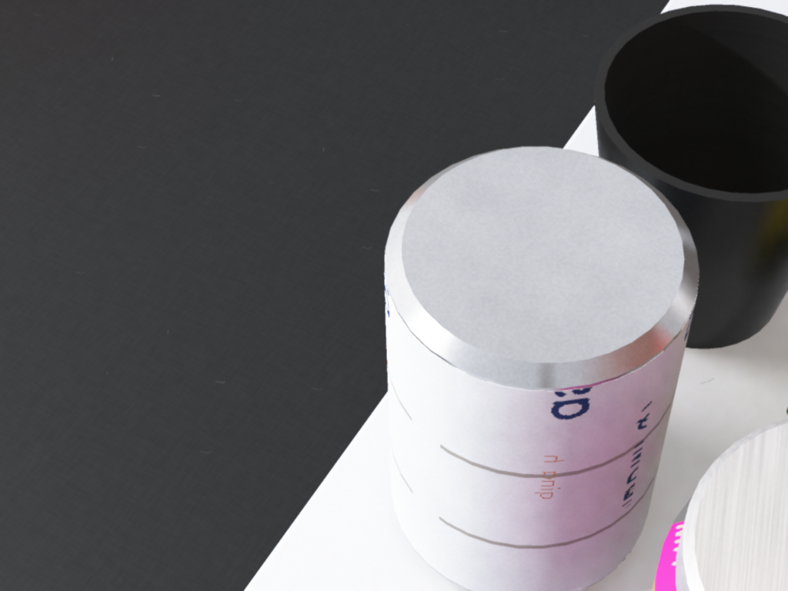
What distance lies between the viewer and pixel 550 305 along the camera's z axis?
34.8cm

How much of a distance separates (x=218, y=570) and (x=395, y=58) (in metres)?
0.639

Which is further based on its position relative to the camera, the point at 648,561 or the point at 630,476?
the point at 648,561

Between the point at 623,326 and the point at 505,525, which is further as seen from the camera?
the point at 505,525

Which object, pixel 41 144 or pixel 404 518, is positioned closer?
pixel 404 518

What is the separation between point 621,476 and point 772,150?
5.68 inches

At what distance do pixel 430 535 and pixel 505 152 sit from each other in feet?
0.351

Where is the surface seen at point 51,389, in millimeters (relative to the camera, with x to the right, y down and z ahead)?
(-313, 86, 1400)

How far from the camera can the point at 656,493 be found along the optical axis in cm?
44.4

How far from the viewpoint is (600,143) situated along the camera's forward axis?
1.420 feet

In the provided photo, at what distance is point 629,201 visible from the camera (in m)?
0.367

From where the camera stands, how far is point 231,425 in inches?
54.04

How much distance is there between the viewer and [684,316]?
0.350 meters

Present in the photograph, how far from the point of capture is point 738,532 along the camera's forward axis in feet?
0.969

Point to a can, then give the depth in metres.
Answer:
[532, 364], 0.338 metres

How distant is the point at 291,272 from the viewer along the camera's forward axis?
1.482 m

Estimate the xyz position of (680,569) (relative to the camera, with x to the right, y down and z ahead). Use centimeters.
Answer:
(5.6, 5.3, 29.7)

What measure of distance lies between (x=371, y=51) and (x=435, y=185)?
4.347ft
